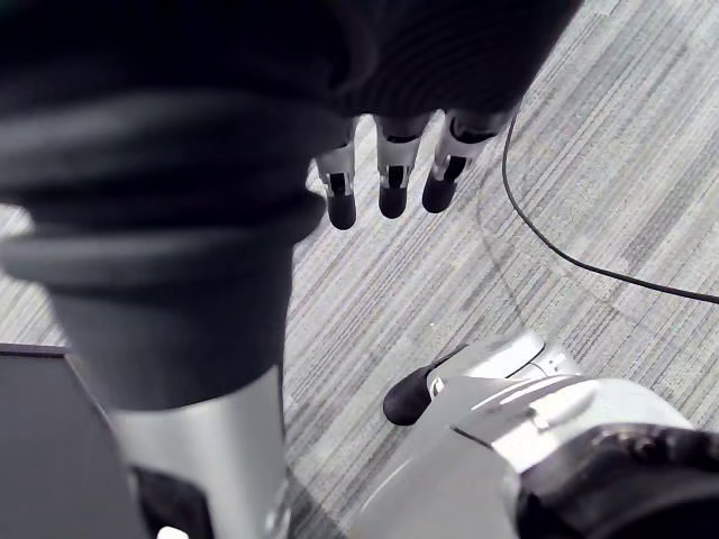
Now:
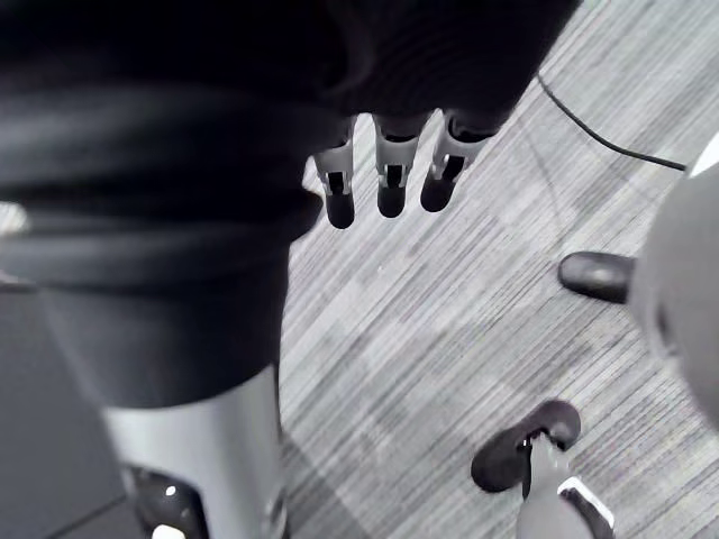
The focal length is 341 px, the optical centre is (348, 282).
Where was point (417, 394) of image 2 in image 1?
hidden
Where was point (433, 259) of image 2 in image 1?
[492, 304]
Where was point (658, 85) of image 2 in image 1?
[687, 141]
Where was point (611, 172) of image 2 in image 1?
[660, 215]
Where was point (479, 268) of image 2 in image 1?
[544, 311]
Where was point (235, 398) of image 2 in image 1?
on the gripper
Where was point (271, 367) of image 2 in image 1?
on the gripper
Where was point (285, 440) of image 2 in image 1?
[329, 526]
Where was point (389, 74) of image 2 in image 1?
on the gripper
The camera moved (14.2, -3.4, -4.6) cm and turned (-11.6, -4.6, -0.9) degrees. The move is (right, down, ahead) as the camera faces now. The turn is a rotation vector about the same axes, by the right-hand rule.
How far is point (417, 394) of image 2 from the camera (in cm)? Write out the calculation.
In image 1: hidden, so can't triangulate
Estimated depth ≈ 60.6 cm
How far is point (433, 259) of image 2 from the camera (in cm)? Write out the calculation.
In image 1: (492, 304)
Lens distortion: small
With the camera's turn undone = (492, 304) rotated by (11.6, 4.6, 0.9) degrees = (527, 237)
Parallax in x = 527 - 433 = 94 px
Pixels from centre = 527 - 348 = 179 px
Depth = (focal length · move right - pixels from centre · move ahead) / parallax = (341 · 14.2 - 179 · (-4.6)) / 94 = (4842.2 - (-823.4)) / 94 = 5665.6 / 94 = 60.3 cm
